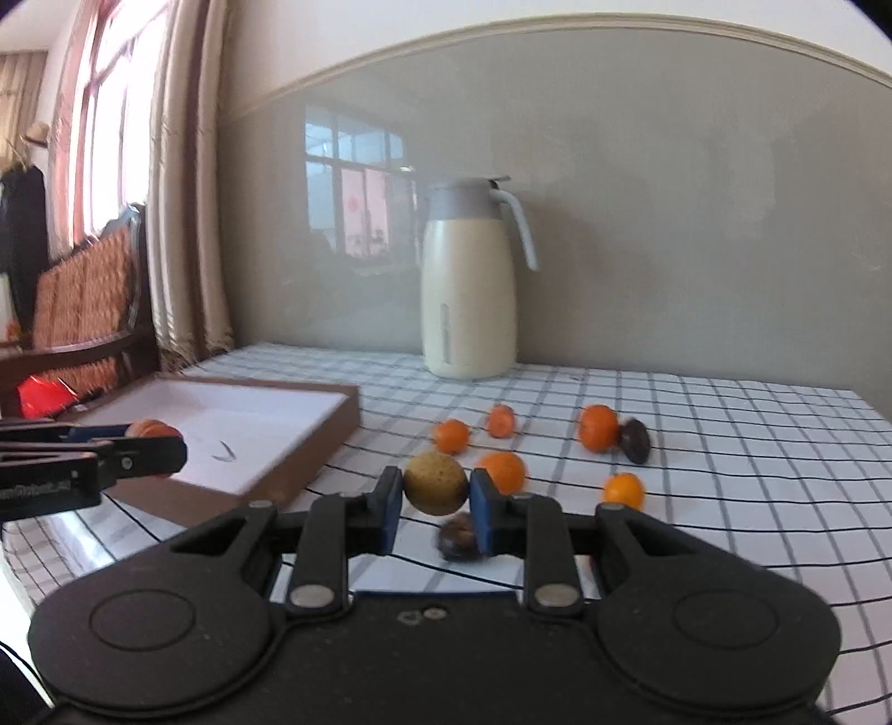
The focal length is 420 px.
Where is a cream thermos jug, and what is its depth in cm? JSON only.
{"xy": [469, 298], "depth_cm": 54.2}
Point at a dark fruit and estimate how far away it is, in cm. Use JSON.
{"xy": [633, 431], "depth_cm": 34.0}
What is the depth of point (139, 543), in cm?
24.8
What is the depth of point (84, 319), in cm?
100.4
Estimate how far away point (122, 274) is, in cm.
85.2
